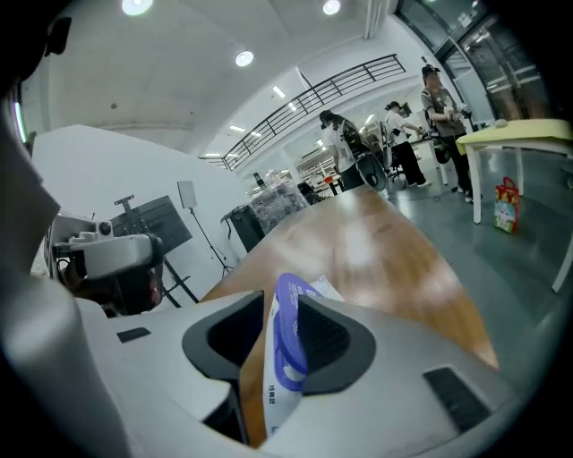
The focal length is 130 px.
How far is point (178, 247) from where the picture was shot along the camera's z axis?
1.579 metres

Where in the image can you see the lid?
[289, 344]

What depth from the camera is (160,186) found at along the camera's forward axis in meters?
1.548

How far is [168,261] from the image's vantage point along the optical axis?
4.643 feet

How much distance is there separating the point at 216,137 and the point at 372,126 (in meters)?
7.046

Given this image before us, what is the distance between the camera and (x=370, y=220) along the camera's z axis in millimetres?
343

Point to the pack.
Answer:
(271,398)

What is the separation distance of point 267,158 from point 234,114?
2.462 m

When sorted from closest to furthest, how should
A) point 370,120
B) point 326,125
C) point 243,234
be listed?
point 326,125
point 243,234
point 370,120

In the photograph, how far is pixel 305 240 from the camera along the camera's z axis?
0.451m

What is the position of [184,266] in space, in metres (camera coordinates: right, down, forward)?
(-1.341, 0.509, 1.585)

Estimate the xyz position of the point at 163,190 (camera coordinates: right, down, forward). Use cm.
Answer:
(-175.8, -57.3, 157.0)

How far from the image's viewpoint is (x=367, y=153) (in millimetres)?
1242

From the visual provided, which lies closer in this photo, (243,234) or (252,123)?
(243,234)

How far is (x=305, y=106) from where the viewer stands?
12.409ft

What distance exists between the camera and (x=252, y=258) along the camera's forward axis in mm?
543

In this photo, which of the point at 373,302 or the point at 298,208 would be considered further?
the point at 298,208

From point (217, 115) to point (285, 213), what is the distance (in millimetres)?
5955

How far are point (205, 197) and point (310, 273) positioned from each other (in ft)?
8.535
